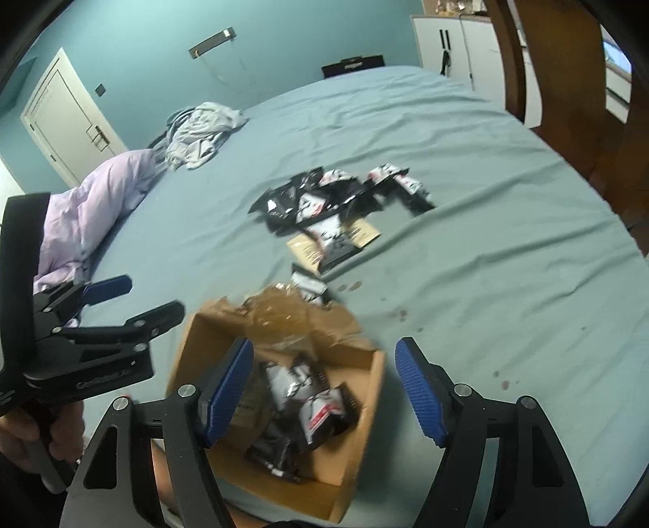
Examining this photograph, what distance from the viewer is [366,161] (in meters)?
0.36

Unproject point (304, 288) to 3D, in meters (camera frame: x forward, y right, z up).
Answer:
(0.247, -0.020, -0.012)

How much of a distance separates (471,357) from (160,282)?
45.8 cm

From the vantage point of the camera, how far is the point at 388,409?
0.19 metres

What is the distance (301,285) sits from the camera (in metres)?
0.25

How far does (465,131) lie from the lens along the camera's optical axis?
1.137ft

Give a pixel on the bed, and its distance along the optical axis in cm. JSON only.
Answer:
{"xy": [507, 244], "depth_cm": 22.5}

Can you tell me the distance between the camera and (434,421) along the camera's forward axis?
0.07m

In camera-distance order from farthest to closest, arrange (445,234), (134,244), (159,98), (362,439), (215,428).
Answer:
1. (159,98)
2. (134,244)
3. (445,234)
4. (362,439)
5. (215,428)

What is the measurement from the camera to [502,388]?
6.35 inches

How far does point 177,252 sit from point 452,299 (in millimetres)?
431

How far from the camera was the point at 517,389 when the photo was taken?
15.4 cm

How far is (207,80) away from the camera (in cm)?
119.1

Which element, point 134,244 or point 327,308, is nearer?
point 327,308

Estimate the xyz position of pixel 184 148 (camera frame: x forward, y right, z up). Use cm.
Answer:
(62.9, -44.4, 40.5)

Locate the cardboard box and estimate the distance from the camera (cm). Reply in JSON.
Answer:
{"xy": [365, 427], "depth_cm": 13.2}

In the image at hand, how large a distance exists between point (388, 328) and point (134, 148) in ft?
7.58

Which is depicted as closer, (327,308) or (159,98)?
(327,308)

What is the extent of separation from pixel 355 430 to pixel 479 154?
41.2 cm
